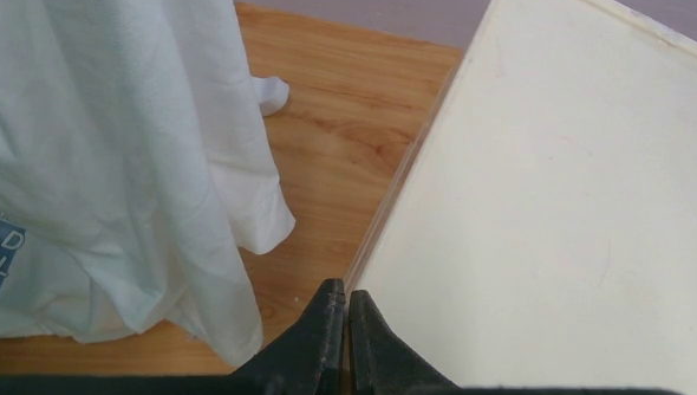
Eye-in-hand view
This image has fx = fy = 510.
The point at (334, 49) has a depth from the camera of 20.9 inches.
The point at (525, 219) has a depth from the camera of 7.1 inches.
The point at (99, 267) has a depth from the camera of 8.1 inches.
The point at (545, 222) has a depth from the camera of 7.2 inches.
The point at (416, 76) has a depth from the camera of 21.1 inches.
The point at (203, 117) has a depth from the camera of 6.2 inches.
